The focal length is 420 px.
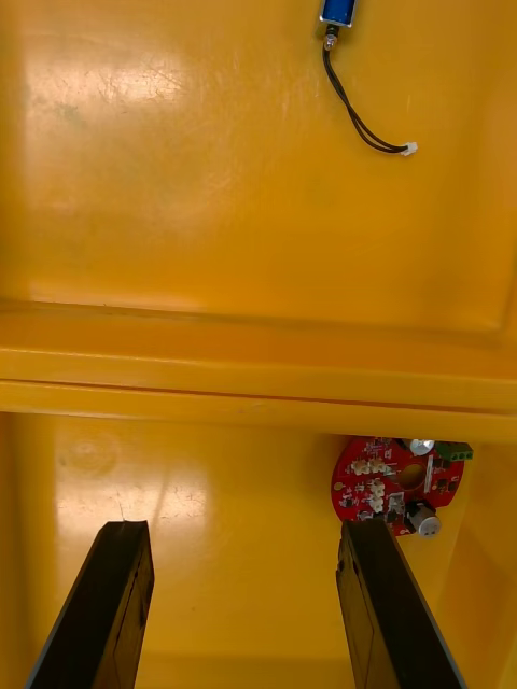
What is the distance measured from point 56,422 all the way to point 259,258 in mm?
161

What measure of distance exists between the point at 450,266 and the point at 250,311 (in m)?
0.117

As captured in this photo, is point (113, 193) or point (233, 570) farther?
point (233, 570)

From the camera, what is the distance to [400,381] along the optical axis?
0.188 meters

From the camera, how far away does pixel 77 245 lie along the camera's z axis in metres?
0.233

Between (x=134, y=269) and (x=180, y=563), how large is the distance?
0.676 ft

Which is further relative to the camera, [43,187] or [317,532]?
[317,532]

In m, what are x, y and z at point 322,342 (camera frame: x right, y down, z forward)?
(0.039, 0.005, 0.221)

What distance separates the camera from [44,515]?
0.282 m

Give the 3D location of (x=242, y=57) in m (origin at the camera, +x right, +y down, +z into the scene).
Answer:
(-0.003, -0.138, 0.209)

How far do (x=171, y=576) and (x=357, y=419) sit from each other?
0.651 ft

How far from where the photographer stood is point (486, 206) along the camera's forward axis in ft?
0.755

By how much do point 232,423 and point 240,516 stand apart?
0.397ft

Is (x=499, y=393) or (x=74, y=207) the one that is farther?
(x=74, y=207)

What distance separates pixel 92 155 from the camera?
0.220 meters

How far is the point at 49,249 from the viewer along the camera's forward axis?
0.233m

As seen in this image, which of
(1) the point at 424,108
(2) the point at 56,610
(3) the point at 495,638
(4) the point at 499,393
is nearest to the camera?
(4) the point at 499,393

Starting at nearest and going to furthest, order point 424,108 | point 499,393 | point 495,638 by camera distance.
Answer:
point 499,393 → point 424,108 → point 495,638

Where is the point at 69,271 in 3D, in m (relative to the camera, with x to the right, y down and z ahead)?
(-0.100, -0.035, 0.237)

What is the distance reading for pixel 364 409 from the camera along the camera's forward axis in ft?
0.630

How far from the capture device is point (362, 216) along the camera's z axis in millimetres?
231

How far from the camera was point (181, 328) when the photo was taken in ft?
0.738

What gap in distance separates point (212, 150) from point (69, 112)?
75 mm
